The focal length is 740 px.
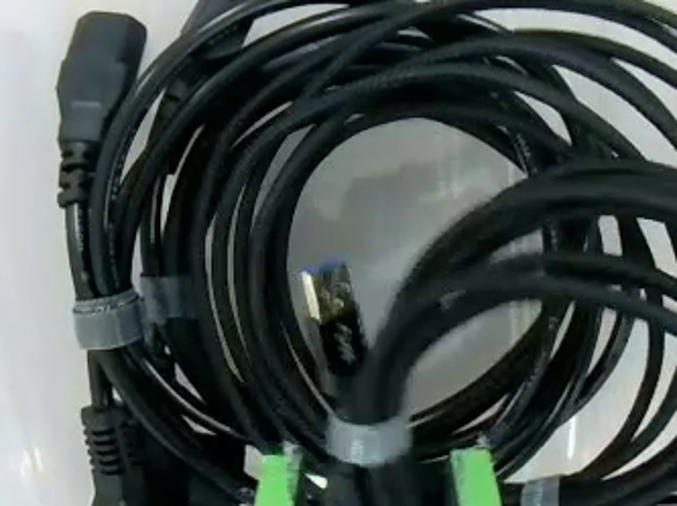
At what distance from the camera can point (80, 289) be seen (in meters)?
0.190

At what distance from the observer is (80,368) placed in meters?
0.239

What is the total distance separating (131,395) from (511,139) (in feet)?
0.414

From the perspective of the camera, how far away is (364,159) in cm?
23.8

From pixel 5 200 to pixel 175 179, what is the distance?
0.065m

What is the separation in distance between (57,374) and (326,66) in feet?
0.459

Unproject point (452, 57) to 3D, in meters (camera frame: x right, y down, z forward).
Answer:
(0.028, -0.048, 0.176)

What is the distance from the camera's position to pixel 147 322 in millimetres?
204

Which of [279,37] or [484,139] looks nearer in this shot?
[279,37]

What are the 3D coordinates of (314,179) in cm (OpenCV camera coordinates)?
(-0.8, -2.4, 23.8)

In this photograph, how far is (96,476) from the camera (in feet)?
0.650

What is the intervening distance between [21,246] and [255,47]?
10.7cm

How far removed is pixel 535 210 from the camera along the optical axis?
14.3 cm

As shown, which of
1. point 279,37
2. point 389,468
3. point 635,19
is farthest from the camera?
point 279,37

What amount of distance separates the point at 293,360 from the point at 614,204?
3.75 inches

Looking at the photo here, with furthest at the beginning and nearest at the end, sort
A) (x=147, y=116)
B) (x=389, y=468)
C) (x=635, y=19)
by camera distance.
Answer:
(x=147, y=116), (x=635, y=19), (x=389, y=468)

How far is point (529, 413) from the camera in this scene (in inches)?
7.97

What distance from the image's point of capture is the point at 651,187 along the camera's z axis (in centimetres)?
14.0

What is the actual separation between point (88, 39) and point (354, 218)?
0.102m

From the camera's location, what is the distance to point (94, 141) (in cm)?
19.4

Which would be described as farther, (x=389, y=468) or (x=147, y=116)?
(x=147, y=116)

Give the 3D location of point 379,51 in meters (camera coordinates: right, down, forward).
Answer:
(0.010, -0.051, 0.183)

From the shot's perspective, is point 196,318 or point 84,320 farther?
point 196,318
